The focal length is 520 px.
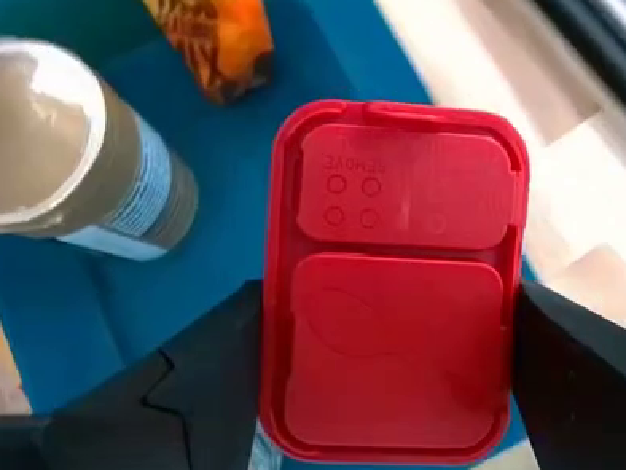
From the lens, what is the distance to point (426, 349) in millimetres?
94

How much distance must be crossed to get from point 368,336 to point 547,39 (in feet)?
0.843

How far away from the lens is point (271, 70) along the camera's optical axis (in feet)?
0.880

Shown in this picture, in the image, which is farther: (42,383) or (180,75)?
(180,75)

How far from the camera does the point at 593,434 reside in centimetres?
7.0

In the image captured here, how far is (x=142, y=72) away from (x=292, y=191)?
22.6 centimetres

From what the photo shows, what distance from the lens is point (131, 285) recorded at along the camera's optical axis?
0.874ft

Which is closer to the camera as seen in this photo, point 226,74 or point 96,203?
point 96,203

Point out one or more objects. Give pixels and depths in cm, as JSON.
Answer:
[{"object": "red flip lid", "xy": [394, 279], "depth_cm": 9.3}]

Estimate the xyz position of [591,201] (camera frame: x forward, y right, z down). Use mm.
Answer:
(262, 146, -17)

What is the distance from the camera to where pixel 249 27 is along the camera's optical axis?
21.7 cm

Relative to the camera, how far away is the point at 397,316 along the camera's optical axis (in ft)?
0.306

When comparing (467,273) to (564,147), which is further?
(564,147)

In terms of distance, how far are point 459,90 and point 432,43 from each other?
0.102ft

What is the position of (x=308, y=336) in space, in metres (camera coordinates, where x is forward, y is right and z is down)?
(0.093, -0.001, 0.018)

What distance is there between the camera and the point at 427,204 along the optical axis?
93mm

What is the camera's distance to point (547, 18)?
0.281 metres

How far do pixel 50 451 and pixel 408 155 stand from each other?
0.072 metres
